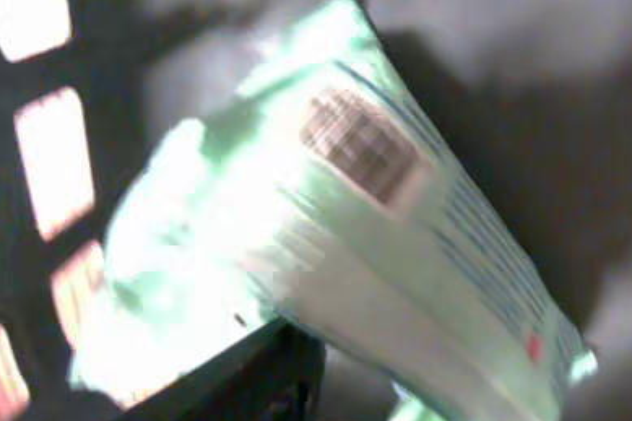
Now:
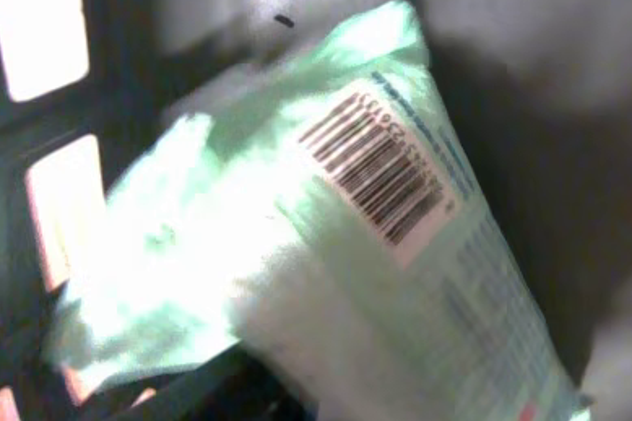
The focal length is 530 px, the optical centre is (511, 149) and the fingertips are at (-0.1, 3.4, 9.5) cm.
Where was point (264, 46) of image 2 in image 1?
[239, 11]
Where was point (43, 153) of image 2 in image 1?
[30, 105]
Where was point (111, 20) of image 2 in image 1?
out of view
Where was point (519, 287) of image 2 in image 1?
[503, 234]
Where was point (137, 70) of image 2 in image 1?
[119, 34]
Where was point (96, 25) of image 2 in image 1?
out of view
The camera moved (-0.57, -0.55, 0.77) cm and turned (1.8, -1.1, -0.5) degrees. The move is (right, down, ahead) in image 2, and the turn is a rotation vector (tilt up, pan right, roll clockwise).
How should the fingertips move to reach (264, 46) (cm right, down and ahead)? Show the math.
Match in image 1: (239, 11)
Lens distortion: small, but the parallax is too slight for a reliable depth
Depth by eye ≈ 10.1 cm
Right of the camera = (x − centre x) × depth ÷ focal length = (264 − 511) × 10.1 ÷ 530 = -4.7 cm
Down from the camera = (y − centre y) × depth ÷ focal length = (46 − 149) × 10.1 ÷ 530 = -2.0 cm
From the fingertips = (right, down, depth) − fingertips = (-4.7, -2.0, 10.1) − (-0.1, 3.4, 9.5) = (-4.6, -5.4, 0.6) cm
Between the fingers? no
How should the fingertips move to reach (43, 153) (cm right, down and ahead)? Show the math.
Match in image 1: (30, 105)
Lens distortion: small
Corrected for the turn = (30, 105) rotated by (-1.8, 1.1, 0.5) degrees = (50, 118)
Disparity in y = 118 − 153 = -35 px
Pixels from centre = 118 − 149 = -31 px
Depth = (focal length × move down − pixels from centre × move ahead) ÷ disparity = (530 × (-0.55) − (-31) × 0.77) ÷ (-35) = (-291.5 − (-23.87)) ÷ (-35) = -267.63 ÷ (-35) = 7.6 cm
Right of the camera = (x − centre x) × depth ÷ focal length = (43 − 511) × 7.6 ÷ 530 = -6.7 cm
Down from the camera = (y − centre y) × depth ÷ focal length = (153 − 149) × 7.6 ÷ 530 = 0.1 cm
From the fingertips = (right, down, depth) − fingertips = (-6.7, 0.1, 7.6) − (-0.1, 3.4, 9.5) = (-6.6, -3.3, -1.9) cm
Between the fingers? no
